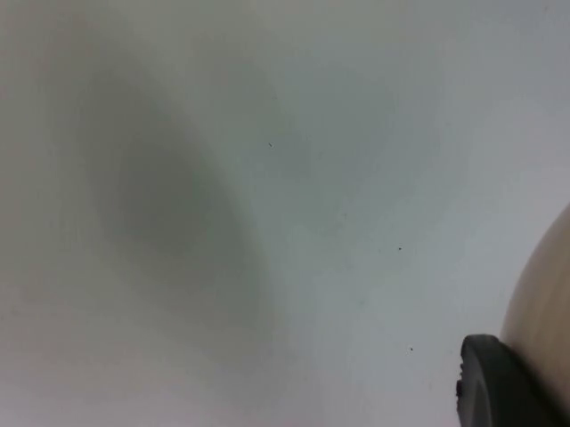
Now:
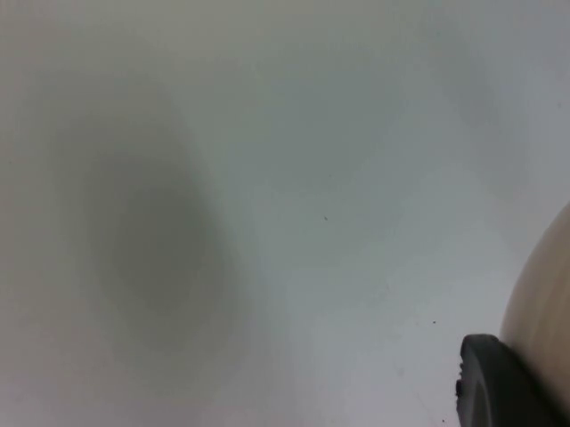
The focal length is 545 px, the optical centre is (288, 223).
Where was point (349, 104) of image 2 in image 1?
[290, 14]
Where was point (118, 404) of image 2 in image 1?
[33, 351]
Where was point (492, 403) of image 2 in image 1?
on the gripper
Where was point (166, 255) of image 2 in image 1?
[78, 191]
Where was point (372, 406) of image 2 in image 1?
[329, 337]
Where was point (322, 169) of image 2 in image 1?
[261, 88]
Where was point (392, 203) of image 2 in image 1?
[345, 122]
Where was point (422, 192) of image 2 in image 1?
[380, 108]
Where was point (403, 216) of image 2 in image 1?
[359, 136]
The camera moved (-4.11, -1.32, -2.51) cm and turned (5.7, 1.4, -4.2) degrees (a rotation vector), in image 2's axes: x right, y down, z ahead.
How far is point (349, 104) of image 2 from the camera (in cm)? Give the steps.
Same point in image 1: (290, 14)
Lens distortion: small
With the camera's turn undone = (290, 14) rotated by (-5.7, -1.4, 4.2) degrees = (290, 74)
Parallax in x = 290 − 349 = -59 px
Pixels from centre = 290 − 288 = 2 px
Depth = (focal length × move right − pixels from centre × move ahead) / parallax = (545 × (-4.11) − 2 × (-2.51)) / (-59) = (-2239.95 − (-5.02)) / (-59) = -2234.93 / (-59) = 37.9 cm
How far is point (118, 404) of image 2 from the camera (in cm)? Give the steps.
Same point in image 1: (33, 351)
Lens distortion: small
With the camera's turn undone = (33, 351) rotated by (-5.7, -1.4, 4.2) degrees = (-2, 391)
Parallax in x = -2 − 118 = -120 px
Pixels from centre = -2 − 288 = -290 px
Depth = (focal length × move right − pixels from centre × move ahead) / parallax = (545 × (-4.11) − (-290) × (-2.51)) / (-120) = (-2239.95 − 727.9) / (-120) = -2967.85 / (-120) = 24.7 cm
